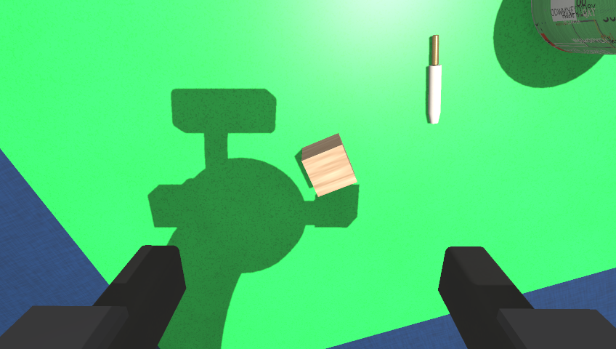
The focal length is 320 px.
1. Could you work out the distance between the block at 327,165 and the plug at 434,83? Use a full sentence.
The distance of the block at 327,165 from the plug at 434,83 is about 86 millimeters.
2. Which is at less depth: the block at 327,165 or the spot at pixel 255,259? Use a full sentence.
The block at 327,165 and the spot at pixel 255,259 differ in depth, and the closer of them is the block at 327,165.
3. For this image, determine the depth of the plug at 434,83. Use a full sentence.
Judging by eye, the plug at 434,83 is 207 millimeters from the camera.
